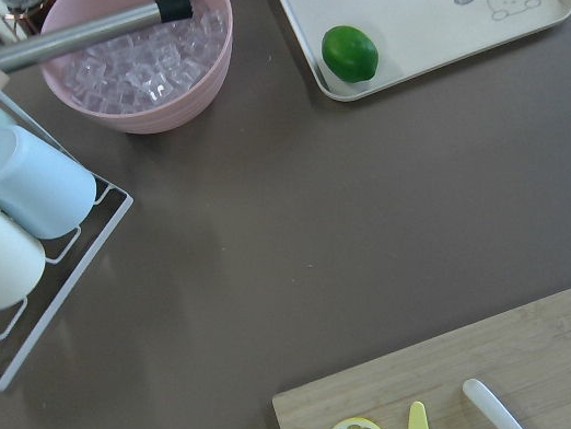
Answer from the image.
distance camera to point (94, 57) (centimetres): 53.8
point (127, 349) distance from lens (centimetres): 49.3
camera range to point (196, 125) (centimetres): 57.9
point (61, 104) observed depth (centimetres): 60.8
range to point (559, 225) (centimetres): 49.5
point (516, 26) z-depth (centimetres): 58.1
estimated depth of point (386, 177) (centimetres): 53.2
